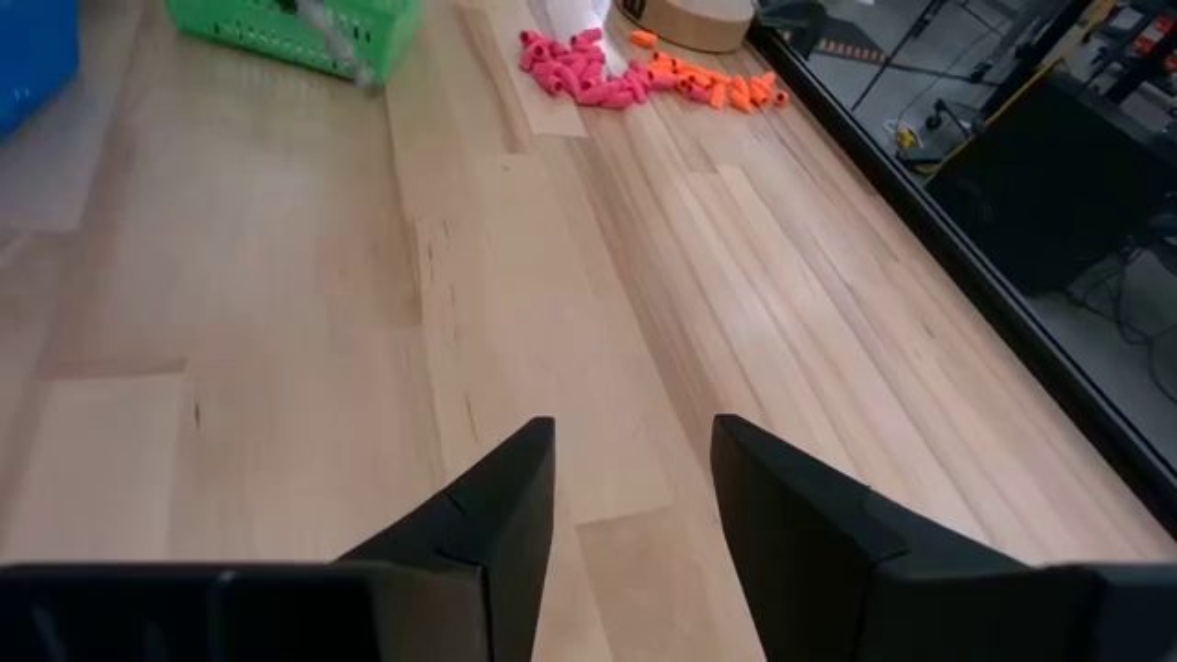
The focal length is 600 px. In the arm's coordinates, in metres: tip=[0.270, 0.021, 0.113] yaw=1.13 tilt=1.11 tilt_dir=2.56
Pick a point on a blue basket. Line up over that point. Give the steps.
Blue basket: at (30, 57)
Where the gripper would land: (513, 632)
Gap right in the image ≈ -0.249 m
Gap up in the image ≈ 0.219 m
Image right, in the arm's axes = (cos(yaw), sin(yaw)) = (cos(1.13), sin(1.13)) = (0.427, 0.904)
Image up, in the arm's axes = (-sin(yaw), cos(yaw)) = (-0.904, 0.427)
Move = gap right × image right + gap up × image up = -0.249 × (0.427, 0.904) + 0.219 × (-0.904, 0.427) = (-0.304, -0.132) m
New position = tip + move = (0.270, 0.021) + (-0.304, -0.132) = (-0.034, -0.111) m
Distance to move = √((-0.304)² + (-0.132)²) = 0.331 m
Lined up before the move (within 0.02 m)? 0.331 ≥ 0.02, so no
